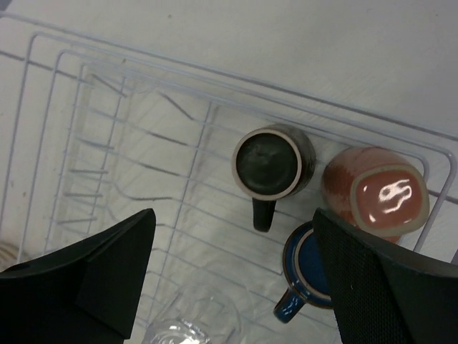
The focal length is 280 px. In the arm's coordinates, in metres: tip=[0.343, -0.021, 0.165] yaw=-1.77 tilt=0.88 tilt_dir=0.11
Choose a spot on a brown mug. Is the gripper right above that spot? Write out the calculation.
Brown mug: pixel (272, 163)
Going straight down, the gripper lands at: (257, 199)
Offset right in the image ≈ 0.010 m
Offset up in the image ≈ 0.025 m
Image right, in the arm's axes = (cos(yaw), sin(yaw)) = (cos(-1.77), sin(-1.77)) = (-0.198, -0.980)
Image up, in the arm's axes = (-sin(yaw), cos(yaw)) = (0.980, -0.198)
Move = offset right × image right + offset up × image up = 0.010 × (-0.198, -0.980) + 0.025 × (0.980, -0.198) = (0.023, -0.015) m
Goal = tip + move = (0.343, -0.021) + (0.023, -0.015) = (0.366, -0.036) m
Length of the move = √(0.023² + (-0.015)²) = 0.027 m
Lined up (within 0.02 m)? 0.027 ≥ 0.02, so no
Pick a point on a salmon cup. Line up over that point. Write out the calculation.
Salmon cup: pixel (376, 192)
Going straight down, the gripper lands at: (257, 199)
Offset right in the image ≈ 0.074 m
Offset up in the image ≈ 0.008 m
Image right, in the arm's axes = (cos(yaw), sin(yaw)) = (cos(-1.77), sin(-1.77)) = (-0.198, -0.980)
Image up, in the arm's axes = (-sin(yaw), cos(yaw)) = (0.980, -0.198)
Move = offset right × image right + offset up × image up = 0.074 × (-0.198, -0.980) + 0.008 × (0.980, -0.198) = (-0.007, -0.074) m
Goal = tip + move = (0.343, -0.021) + (-0.007, -0.074) = (0.336, -0.095) m
Length of the move = √((-0.007)² + (-0.074)²) = 0.074 m
Lined up to begin with (within 0.02 m)? 0.074 ≥ 0.02, so no
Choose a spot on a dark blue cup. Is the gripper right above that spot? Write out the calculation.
Dark blue cup: pixel (308, 276)
Going straight down, the gripper lands at: (257, 199)
Offset right in the image ≈ 0.036 m
Offset up in the image ≈ -0.051 m
Image right, in the arm's axes = (cos(yaw), sin(yaw)) = (cos(-1.77), sin(-1.77)) = (-0.198, -0.980)
Image up, in the arm's axes = (-sin(yaw), cos(yaw)) = (0.980, -0.198)
Move = offset right × image right + offset up × image up = 0.036 × (-0.198, -0.980) + (-0.051) × (0.980, -0.198) = (-0.057, -0.025) m
Goal = tip + move = (0.343, -0.021) + (-0.057, -0.025) = (0.286, -0.046) m
Length of the move = √((-0.057)² + (-0.025)²) = 0.062 m
Lined up (within 0.02 m)? 0.062 ≥ 0.02, so no
